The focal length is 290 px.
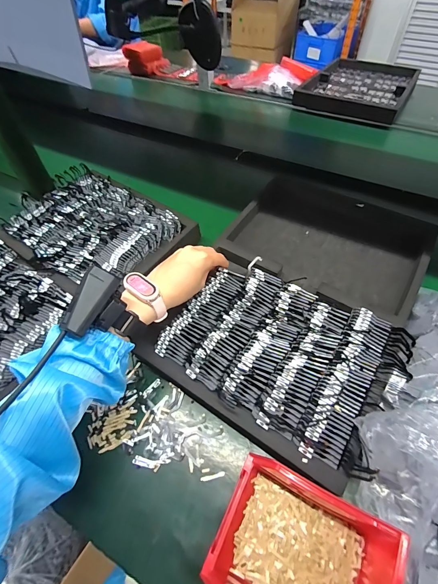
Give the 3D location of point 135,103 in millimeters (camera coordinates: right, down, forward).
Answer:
(-346, -784, 1211)

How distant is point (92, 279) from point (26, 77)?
109.2cm

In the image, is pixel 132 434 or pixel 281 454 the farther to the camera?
pixel 132 434

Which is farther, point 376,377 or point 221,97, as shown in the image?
point 221,97

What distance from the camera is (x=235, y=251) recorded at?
0.467 meters

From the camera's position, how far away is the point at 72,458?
28.7 cm

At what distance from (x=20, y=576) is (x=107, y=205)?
0.832 m

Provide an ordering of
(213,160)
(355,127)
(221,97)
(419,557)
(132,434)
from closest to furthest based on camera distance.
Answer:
(419,557), (132,434), (355,127), (221,97), (213,160)

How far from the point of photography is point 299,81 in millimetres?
894

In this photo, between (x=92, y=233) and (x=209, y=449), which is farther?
(x=92, y=233)

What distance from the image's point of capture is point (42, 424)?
253mm

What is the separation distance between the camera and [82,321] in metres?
0.285

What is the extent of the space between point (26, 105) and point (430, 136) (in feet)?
4.188

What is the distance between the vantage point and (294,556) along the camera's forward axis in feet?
0.914

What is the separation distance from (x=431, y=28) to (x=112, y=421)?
9.649 ft

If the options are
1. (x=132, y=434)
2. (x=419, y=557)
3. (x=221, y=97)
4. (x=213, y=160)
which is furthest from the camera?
(x=213, y=160)

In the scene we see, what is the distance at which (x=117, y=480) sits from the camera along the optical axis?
33.1 cm

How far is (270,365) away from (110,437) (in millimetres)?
208

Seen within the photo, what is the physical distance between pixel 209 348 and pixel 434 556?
288 millimetres

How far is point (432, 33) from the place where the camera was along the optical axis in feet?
6.306

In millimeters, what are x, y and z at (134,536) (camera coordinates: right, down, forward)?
(-84, 244, 302)

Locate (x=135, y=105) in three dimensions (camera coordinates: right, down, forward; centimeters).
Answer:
(-34.5, -78.0, 121.6)

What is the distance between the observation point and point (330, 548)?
0.917ft
